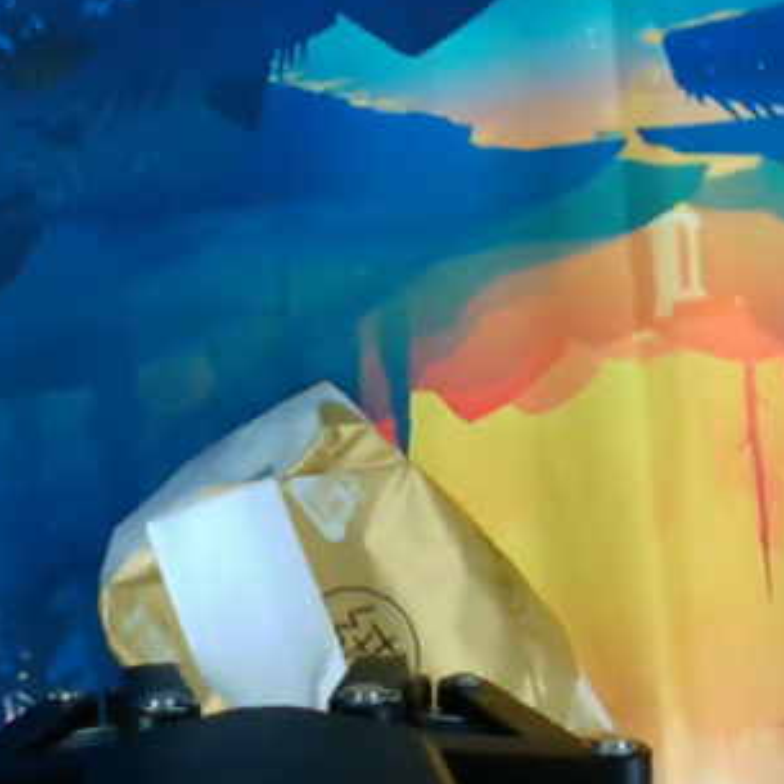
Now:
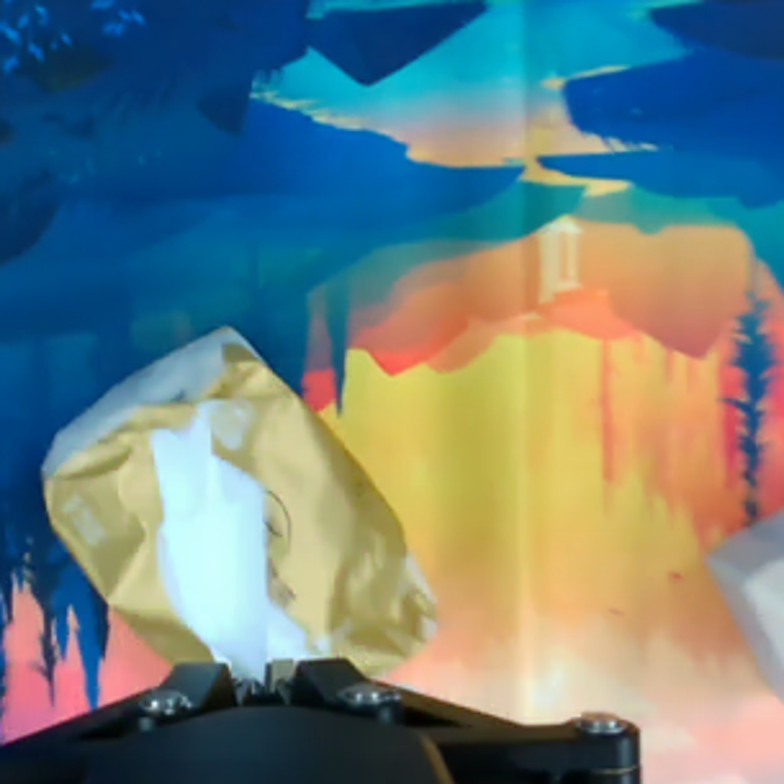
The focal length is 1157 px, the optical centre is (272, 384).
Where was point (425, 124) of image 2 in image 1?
[491, 99]
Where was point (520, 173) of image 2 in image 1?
[619, 150]
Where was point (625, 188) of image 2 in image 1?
[756, 165]
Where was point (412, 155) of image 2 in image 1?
[477, 139]
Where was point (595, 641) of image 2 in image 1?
[762, 759]
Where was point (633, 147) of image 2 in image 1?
[762, 112]
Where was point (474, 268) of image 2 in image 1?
[567, 277]
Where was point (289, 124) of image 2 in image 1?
[319, 111]
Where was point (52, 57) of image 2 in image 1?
[23, 48]
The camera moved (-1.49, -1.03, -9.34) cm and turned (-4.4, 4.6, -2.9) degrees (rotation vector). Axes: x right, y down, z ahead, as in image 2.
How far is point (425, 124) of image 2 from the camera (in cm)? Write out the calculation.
Same point in image 1: (491, 99)
Lens distortion: small
With the camera's turn undone = (491, 99) rotated by (4.4, -4.6, 2.9) degrees = (416, 16)
Shift in y = 16 − 124 = -108 px
Pixels from centre = 16 − 384 = -368 px
Depth = (focal length × move down − pixels from centre × move ahead) / shift = (1157 × (-1.03) − (-368) × (-9.34)) / (-108) = (-1191.71 − 3437.12) / (-108) = -4628.83 / (-108) = 42.9 cm
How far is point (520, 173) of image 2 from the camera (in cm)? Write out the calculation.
Same point in image 1: (619, 150)
Lens distortion: small
With the camera's turn undone = (619, 150) rotated by (4.4, -4.6, 2.9) degrees = (539, 77)
Shift in y = 77 − 173 = -96 px
Pixels from centre = 77 − 384 = -307 px
Depth = (focal length × move down − pixels from centre × move ahead) / shift = (1157 × (-1.03) − (-307) × (-9.34)) / (-96) = (-1191.71 − 2867.38) / (-96) = -4059.09 / (-96) = 42.3 cm
